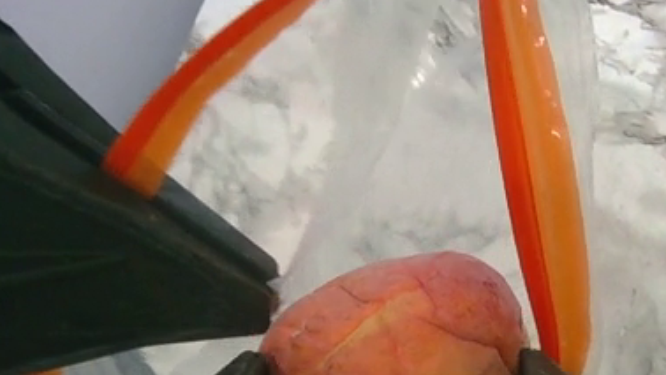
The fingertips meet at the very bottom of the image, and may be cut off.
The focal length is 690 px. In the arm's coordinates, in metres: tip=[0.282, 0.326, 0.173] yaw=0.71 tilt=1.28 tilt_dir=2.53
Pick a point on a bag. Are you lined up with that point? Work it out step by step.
Bag: at (418, 66)
Going straight down, the gripper lands at: (397, 368)
Gap right in the image ≈ -0.119 m (measured parallel to the ground, though from here the point appears right of the landing spot)
Gap up in the image ≈ 0.209 m
Image right, in the arm's axes = (cos(yaw), sin(yaw)) = (cos(0.71), sin(0.71)) = (0.758, 0.652)
Image up, in the arm's axes = (-sin(yaw), cos(yaw)) = (-0.652, 0.758)
Move = gap right × image right + gap up × image up = -0.119 × (0.758, 0.652) + 0.209 × (-0.652, 0.758) = (-0.226, 0.081) m
Goal = tip + move = (0.282, 0.326) + (-0.226, 0.081) = (0.056, 0.407) m
Length of the move = √((-0.226)² + 0.081²) = 0.240 m
Lined up (within 0.02 m)? 0.240 ≥ 0.02, so no
